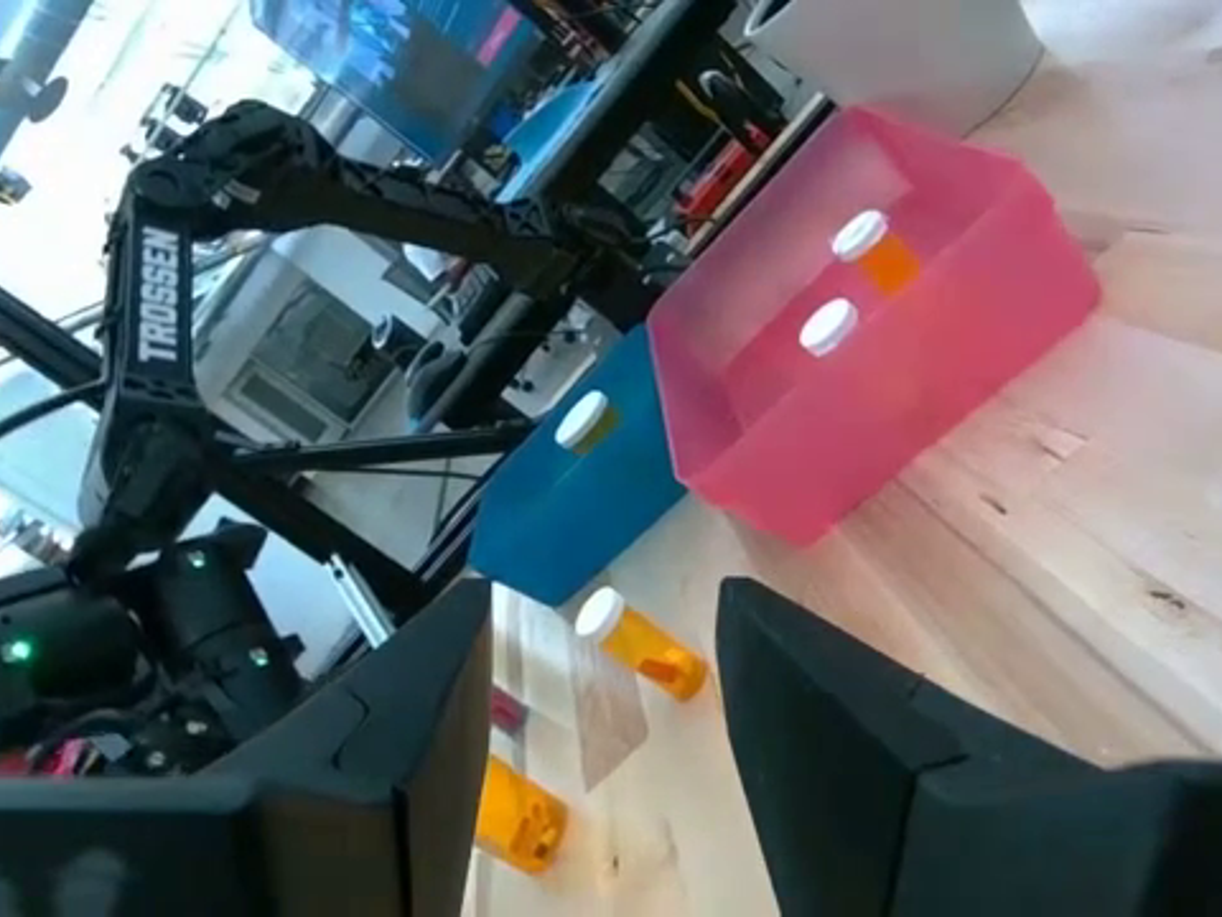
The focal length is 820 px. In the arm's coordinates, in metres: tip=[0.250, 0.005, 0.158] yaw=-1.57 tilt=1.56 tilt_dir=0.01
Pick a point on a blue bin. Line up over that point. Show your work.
Blue bin: pixel (571, 505)
Going straight down, the gripper lands: below the image
Error right in the image ~ -0.115 m
Error up in the image ~ 0.399 m
Image right, in the arm's axes = (cos(yaw), sin(yaw)) = (cos(-1.57), sin(-1.57)) = (0.001, -1.000)
Image up, in the arm's axes = (-sin(yaw), cos(yaw)) = (1.000, 0.001)
Move = error right * image right + error up * image up = -0.115 * (0.001, -1.000) + 0.399 * (1.000, 0.001) = (0.399, 0.115) m
New position = tip + move = (0.250, 0.005) + (0.399, 0.115) = (0.649, 0.120) m
Distance to move = sqrt(0.399**2 + 0.115**2) = 0.415 m
Lined up before moving (within 0.02 m)? 0.415 >= 0.02, so no
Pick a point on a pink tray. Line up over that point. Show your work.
Pink tray: pixel (798, 429)
Going straight down, the gripper lands: below the image
Error right in the image ~ 0.025 m
Error up in the image ~ 0.249 m
Image right, in the arm's axes = (cos(yaw), sin(yaw)) = (cos(-1.57), sin(-1.57)) = (0.001, -1.000)
Image up, in the arm's axes = (-sin(yaw), cos(yaw)) = (1.000, 0.001)
Move = error right * image right + error up * image up = 0.025 * (0.001, -1.000) + 0.249 * (1.000, 0.001) = (0.249, -0.025) m
New position = tip + move = (0.250, 0.005) + (0.249, -0.025) = (0.499, -0.020) m
Distance to move = sqrt(0.249**2 + (-0.025)**2) = 0.250 m
Lined up before moving (within 0.02 m)? 0.250 >= 0.02, so no
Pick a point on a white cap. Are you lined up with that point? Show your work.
White cap: pixel (864, 230)
Going straight down, the gripper lands: below the image
Error right in the image ~ 0.115 m
Error up in the image ~ 0.319 m
Image right, in the arm's axes = (cos(yaw), sin(yaw)) = (cos(-1.57), sin(-1.57)) = (0.001, -1.000)
Image up, in the arm's axes = (-sin(yaw), cos(yaw)) = (1.000, 0.001)
Move = error right * image right + error up * image up = 0.115 * (0.001, -1.000) + 0.319 * (1.000, 0.001) = (0.319, -0.115) m
New position = tip + move = (0.250, 0.005) + (0.319, -0.115) = (0.569, -0.110) m
Distance to move = sqrt(0.319**2 + (-0.115)**2) = 0.339 m
Lined up (within 0.02 m)? 0.339 >= 0.02, so no
